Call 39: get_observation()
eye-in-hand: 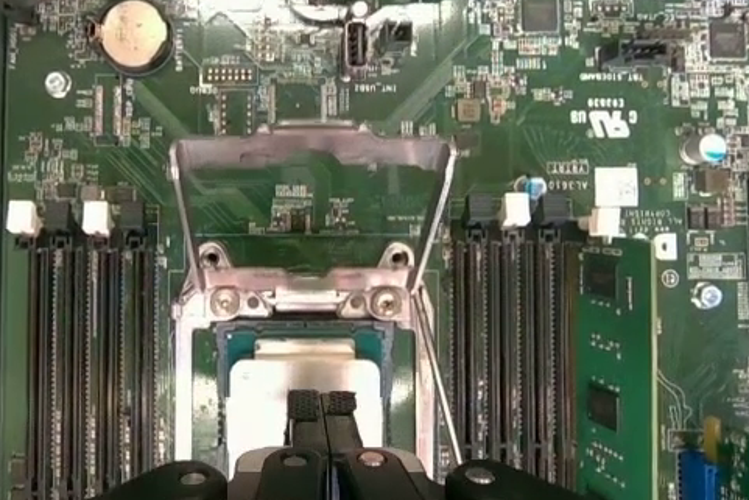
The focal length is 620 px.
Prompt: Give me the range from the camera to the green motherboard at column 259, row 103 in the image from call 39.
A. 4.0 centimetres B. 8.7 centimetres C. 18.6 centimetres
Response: C

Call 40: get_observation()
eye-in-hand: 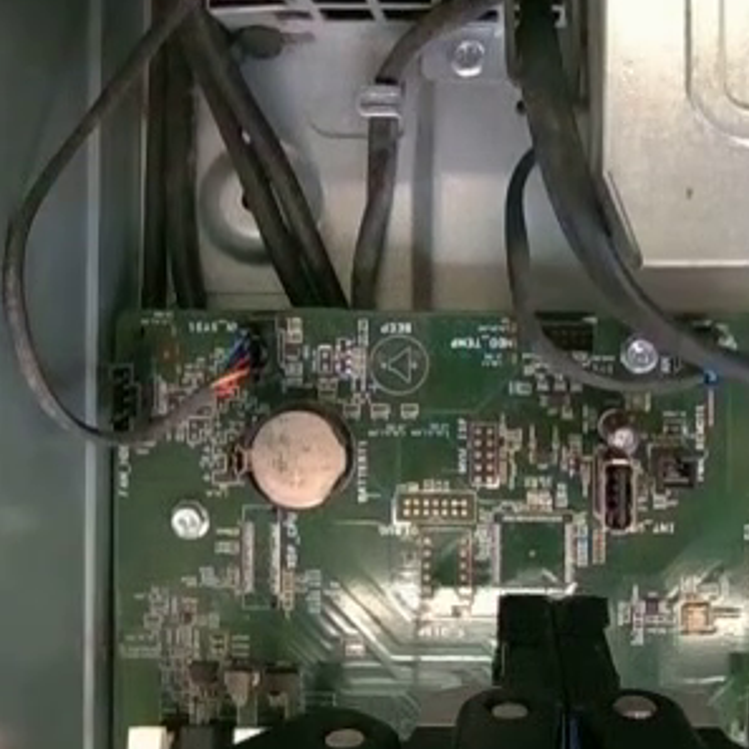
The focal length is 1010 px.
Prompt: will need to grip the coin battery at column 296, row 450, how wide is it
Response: 2.1 centimetres

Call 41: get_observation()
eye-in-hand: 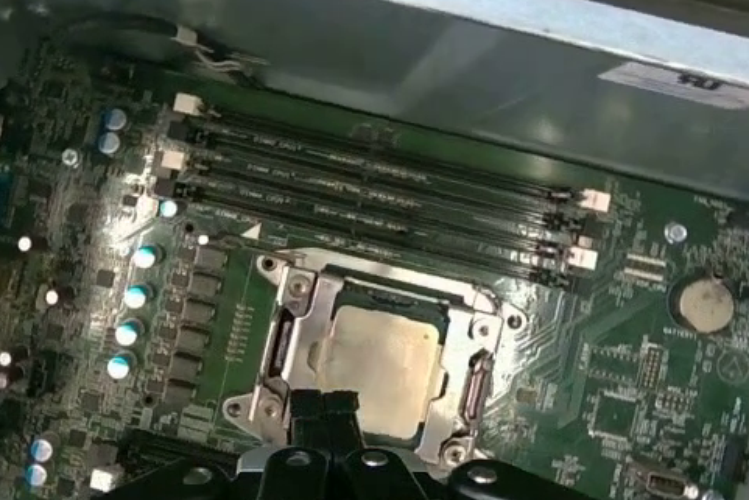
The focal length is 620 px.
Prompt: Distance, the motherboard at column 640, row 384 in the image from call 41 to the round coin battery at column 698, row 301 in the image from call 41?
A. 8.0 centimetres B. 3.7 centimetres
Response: B

